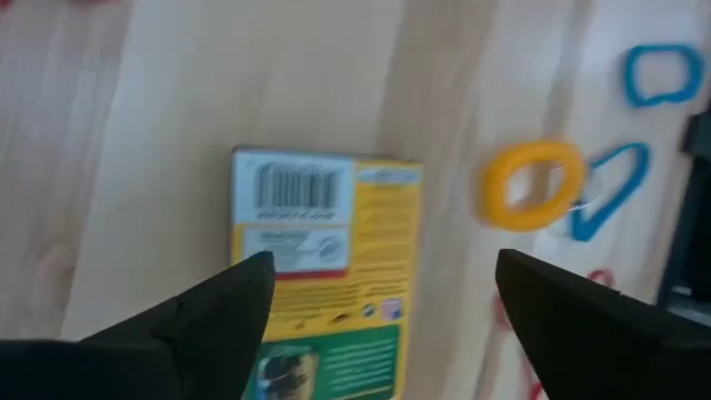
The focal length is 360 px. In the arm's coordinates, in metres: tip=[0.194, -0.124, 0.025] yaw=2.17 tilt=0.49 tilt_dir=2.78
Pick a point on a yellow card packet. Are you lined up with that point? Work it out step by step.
Yellow card packet: at (323, 267)
Where the gripper would land: (357, 250)
Error right in the picture ≈ -0.013 m
Error up in the picture ≈ -0.005 m
Picture right, in the arm's axes = (cos(yaw), sin(yaw)) = (cos(2.17), sin(2.17)) = (-0.564, 0.826)
Picture up, in the arm's axes = (-sin(yaw), cos(yaw)) = (-0.826, -0.564)
Move = error right × picture right + error up × picture up = -0.013 × (-0.564, 0.826) + (-0.005) × (-0.826, -0.564) = (0.011, -0.008) m
Target = tip + move = (0.194, -0.124) + (0.011, -0.008) = (0.205, -0.132) m
Length of the move = √(0.011² + (-0.008)²) = 0.014 m
Lined up (within 0.02 m)? 0.014 < 0.02, so yes
